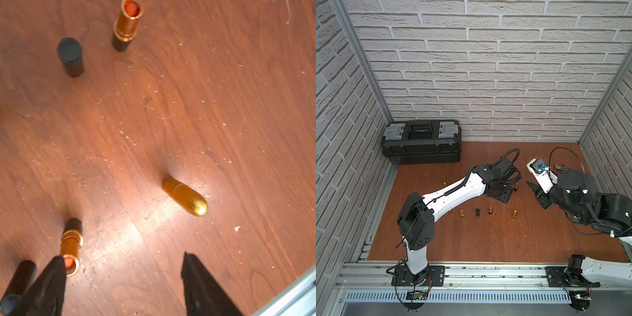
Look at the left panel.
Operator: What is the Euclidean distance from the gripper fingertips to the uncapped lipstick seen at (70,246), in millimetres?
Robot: 109
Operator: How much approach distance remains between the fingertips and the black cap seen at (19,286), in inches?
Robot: 2.1
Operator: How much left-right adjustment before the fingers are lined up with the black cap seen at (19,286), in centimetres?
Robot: left by 9.4
